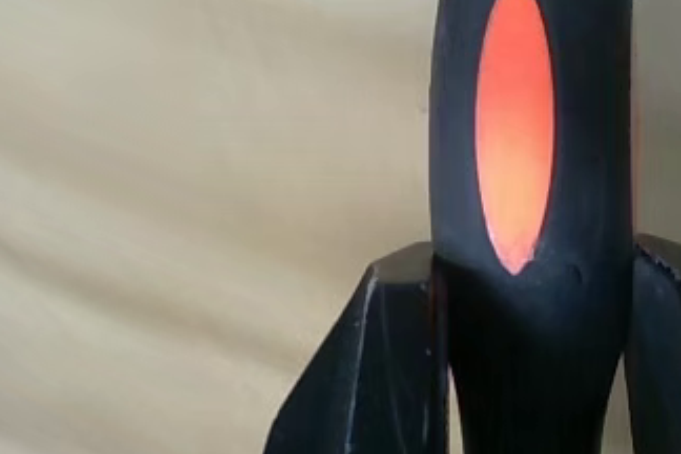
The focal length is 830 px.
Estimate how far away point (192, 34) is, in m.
0.173
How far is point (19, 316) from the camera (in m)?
0.154
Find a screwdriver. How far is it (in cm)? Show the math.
Position in the image: (528, 213)
Opposite edges: (438, 257), (633, 257)
Size in pixels = 633 - 438 = 195 px
Real size ≈ 2.2 cm
Depth = focal length · real size / size in pixels = 830 · 2.2 / 195 = 9.4 cm
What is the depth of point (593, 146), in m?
0.091
